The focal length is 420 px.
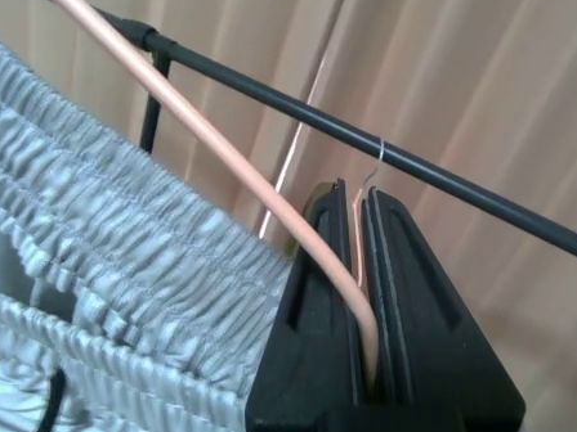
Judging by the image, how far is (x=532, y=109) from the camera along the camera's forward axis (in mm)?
572

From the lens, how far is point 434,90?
0.612 meters

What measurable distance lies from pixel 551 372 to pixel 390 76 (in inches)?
24.05

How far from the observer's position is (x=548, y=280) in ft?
2.193

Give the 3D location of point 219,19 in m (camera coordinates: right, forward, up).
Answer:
(-0.111, 0.691, 0.318)

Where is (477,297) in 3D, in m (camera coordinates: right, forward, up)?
(0.337, 0.729, -0.146)

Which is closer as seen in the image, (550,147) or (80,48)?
(550,147)

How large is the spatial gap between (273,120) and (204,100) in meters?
0.132

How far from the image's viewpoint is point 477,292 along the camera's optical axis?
726mm

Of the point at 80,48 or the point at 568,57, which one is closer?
the point at 568,57

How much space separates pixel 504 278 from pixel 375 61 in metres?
0.423

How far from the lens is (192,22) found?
2.303 feet

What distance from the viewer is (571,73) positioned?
0.538 metres

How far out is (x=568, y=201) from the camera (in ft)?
1.986

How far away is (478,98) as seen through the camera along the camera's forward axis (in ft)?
1.947

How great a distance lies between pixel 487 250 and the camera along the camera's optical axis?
27.05 inches

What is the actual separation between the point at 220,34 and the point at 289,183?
0.894ft

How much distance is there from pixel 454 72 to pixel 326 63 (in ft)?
0.632

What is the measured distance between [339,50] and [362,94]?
0.074 meters

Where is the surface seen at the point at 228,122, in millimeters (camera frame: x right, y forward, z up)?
(-105, 754, 165)
